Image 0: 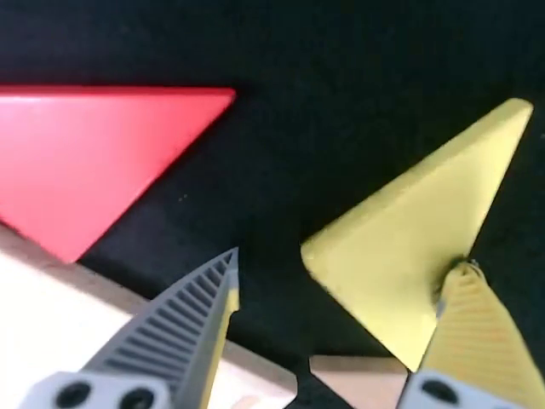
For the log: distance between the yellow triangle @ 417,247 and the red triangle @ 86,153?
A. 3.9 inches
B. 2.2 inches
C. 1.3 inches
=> A.
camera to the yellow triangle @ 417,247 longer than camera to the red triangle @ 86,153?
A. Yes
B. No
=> A.
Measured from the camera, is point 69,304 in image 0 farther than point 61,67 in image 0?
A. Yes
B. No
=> A.
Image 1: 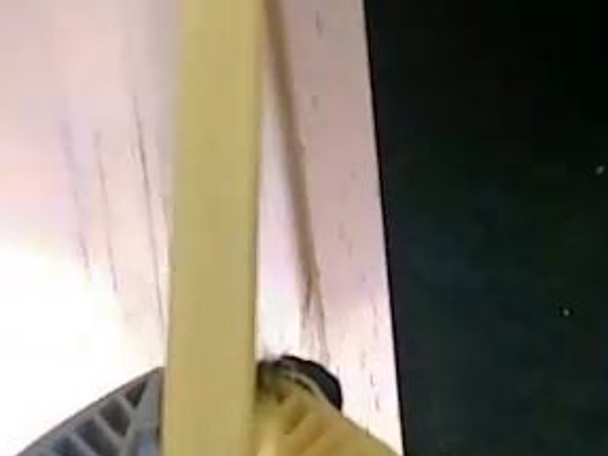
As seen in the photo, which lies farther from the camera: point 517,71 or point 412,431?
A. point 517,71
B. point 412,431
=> B.
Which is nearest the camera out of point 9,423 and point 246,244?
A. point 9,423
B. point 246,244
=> B.
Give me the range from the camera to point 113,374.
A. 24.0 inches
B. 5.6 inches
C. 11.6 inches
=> B.
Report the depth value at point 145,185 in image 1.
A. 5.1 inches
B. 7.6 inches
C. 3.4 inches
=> A.
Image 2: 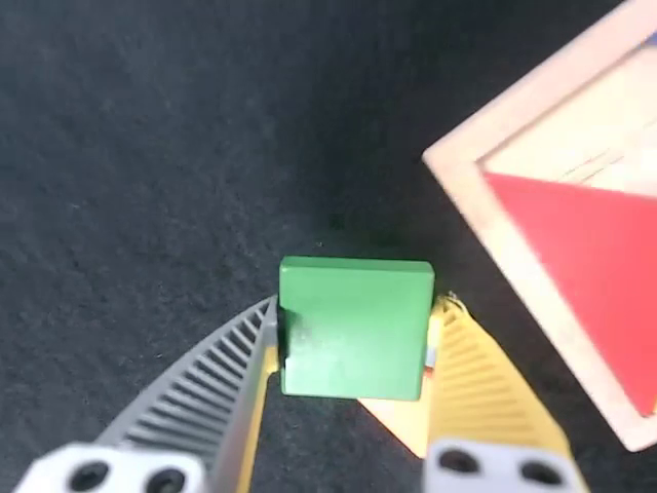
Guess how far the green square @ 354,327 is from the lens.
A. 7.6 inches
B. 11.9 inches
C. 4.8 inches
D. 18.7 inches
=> C.
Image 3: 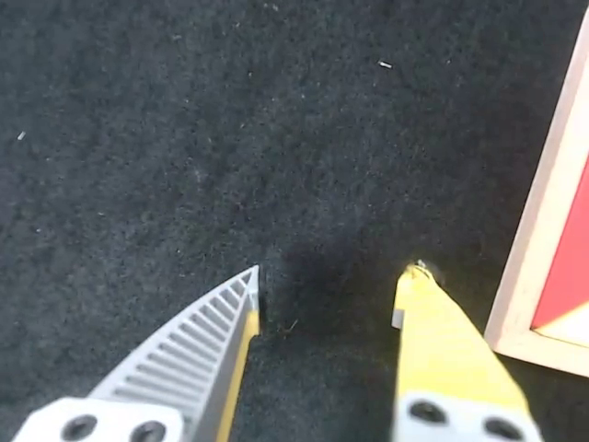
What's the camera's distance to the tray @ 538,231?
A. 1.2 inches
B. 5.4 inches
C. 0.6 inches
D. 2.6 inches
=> B.
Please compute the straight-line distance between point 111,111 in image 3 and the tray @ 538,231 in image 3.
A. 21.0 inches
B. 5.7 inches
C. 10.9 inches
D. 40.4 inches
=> B.
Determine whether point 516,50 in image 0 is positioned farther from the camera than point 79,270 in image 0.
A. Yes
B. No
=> B.
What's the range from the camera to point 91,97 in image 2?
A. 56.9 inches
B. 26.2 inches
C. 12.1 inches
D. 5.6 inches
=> D.
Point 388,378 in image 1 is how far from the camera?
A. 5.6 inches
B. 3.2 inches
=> A.
